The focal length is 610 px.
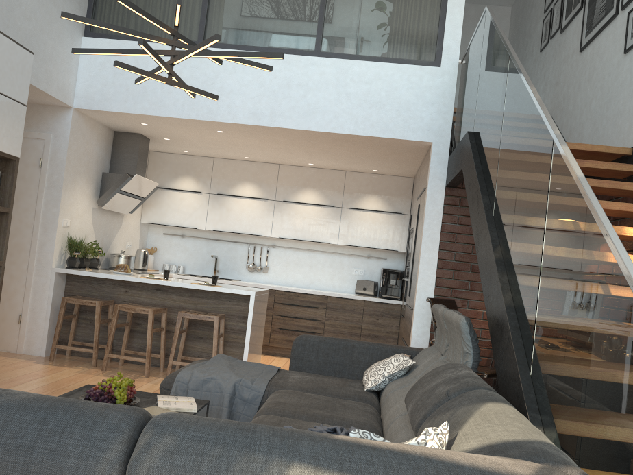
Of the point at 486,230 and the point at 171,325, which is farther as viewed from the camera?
the point at 171,325

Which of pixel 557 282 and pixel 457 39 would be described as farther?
pixel 457 39

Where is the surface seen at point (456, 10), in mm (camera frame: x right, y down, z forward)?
(1296, -2097, 5637)

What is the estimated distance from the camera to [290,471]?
128cm

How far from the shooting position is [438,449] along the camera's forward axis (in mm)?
1354

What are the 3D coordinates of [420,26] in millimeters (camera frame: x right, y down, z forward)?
(978, -1974, 5702)

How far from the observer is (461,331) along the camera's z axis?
2953mm

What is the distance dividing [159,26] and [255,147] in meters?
3.80

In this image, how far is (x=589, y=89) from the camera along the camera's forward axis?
218 inches

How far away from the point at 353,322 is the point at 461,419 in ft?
17.8

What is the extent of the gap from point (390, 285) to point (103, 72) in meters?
4.01

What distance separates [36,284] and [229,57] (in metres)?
3.79

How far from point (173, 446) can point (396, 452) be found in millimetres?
486

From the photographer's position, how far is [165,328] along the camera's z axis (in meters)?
5.69

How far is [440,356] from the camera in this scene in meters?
3.59

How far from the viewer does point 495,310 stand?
9.49ft

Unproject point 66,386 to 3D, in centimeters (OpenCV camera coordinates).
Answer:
(-195, 116, 471)

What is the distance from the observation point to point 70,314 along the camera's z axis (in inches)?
236

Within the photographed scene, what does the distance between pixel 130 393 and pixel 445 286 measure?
10.7 feet

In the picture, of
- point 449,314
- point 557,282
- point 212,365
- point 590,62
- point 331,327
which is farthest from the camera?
point 331,327

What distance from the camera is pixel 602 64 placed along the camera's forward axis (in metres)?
5.27

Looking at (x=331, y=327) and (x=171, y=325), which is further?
(x=331, y=327)

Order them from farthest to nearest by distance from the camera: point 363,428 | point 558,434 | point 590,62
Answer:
point 590,62 → point 363,428 → point 558,434
